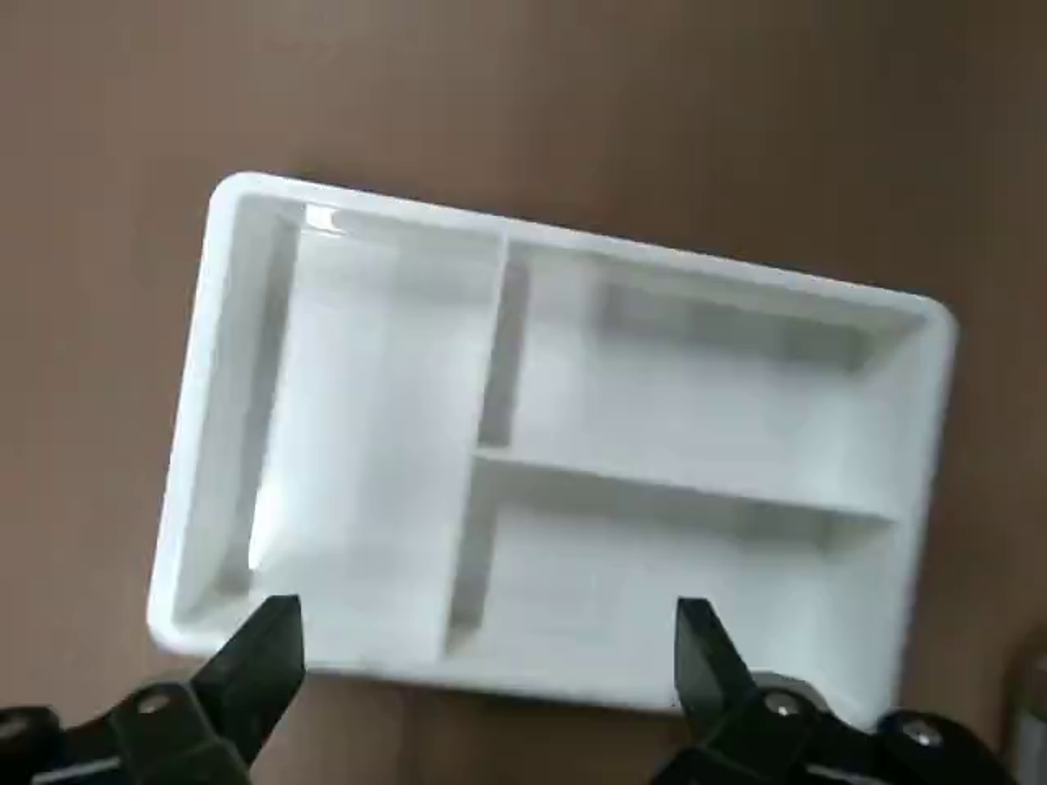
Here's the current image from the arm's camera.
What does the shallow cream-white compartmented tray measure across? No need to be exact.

15 centimetres

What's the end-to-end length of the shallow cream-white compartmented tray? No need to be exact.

24 centimetres

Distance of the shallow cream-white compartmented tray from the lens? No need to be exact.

23 centimetres

